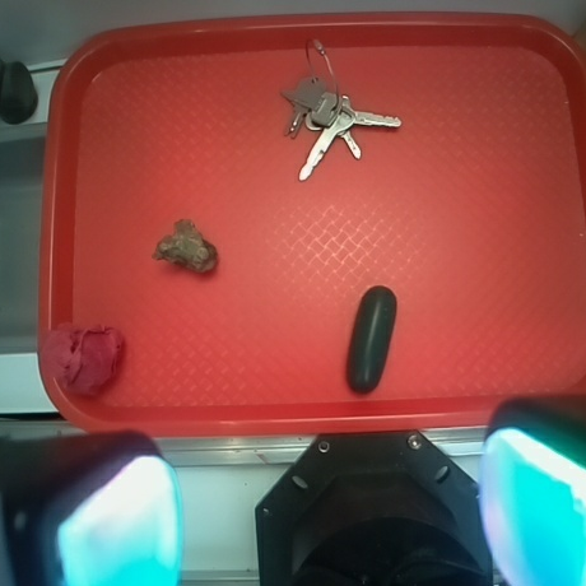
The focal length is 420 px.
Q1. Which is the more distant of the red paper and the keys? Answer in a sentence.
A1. The keys, it's more distant.

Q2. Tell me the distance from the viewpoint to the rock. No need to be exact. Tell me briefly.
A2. Somewhere near 27 centimeters.

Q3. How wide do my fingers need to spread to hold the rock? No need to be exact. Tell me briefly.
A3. About 4 centimeters across.

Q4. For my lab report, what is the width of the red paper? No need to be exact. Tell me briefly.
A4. Looks like 4 centimeters.

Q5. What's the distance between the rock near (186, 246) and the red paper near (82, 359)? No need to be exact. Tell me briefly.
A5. About 9 centimeters apart.

